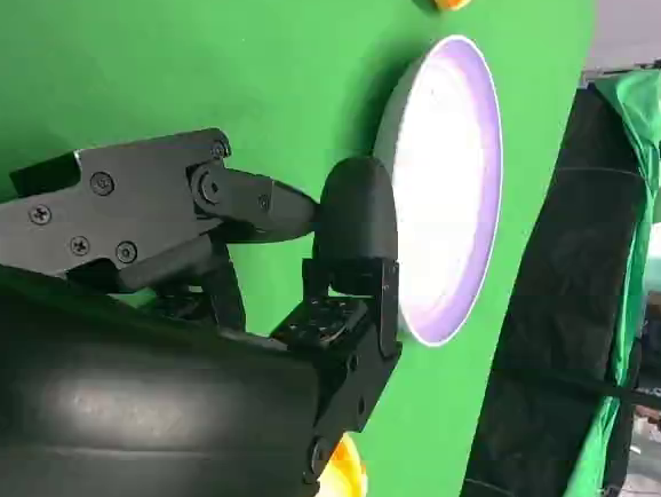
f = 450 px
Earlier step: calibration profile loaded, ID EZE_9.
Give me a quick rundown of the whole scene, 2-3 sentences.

A black robotic gripper reaches in from the left over a bright green surface, next to a round, pale plate with a lilac rim and a washed-out white center. Parts of orange-yellow objects show at the top and bottom. Black and green fabric hangs beyond the surface on the right.

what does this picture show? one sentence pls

A black robot gripper beside a pale, lilac-rimmed plate on a green surface.

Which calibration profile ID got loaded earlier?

Profile EZE_9

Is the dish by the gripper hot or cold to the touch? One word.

Unknown

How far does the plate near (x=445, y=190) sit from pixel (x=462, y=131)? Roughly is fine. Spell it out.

Five centimetres.

